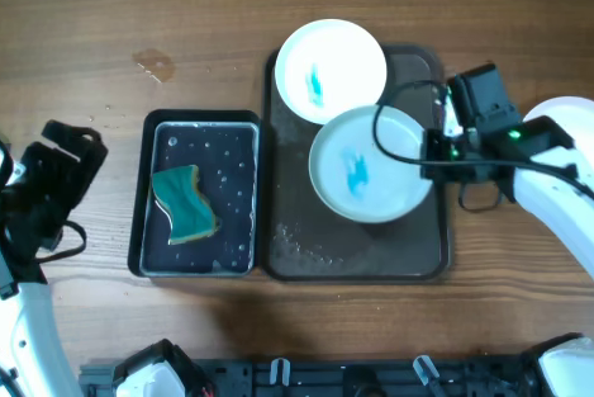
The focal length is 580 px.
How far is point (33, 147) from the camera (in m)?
0.58
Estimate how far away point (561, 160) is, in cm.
54.6
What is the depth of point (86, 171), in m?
0.59
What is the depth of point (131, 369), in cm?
68.2
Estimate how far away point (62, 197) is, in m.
0.59
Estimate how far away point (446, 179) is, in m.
0.74
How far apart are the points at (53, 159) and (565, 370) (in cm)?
58.4
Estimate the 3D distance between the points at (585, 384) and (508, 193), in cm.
21.0
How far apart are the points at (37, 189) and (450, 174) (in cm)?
47.6
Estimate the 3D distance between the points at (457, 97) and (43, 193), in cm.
44.6
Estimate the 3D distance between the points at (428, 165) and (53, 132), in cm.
43.7
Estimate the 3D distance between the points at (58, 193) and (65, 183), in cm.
1.5
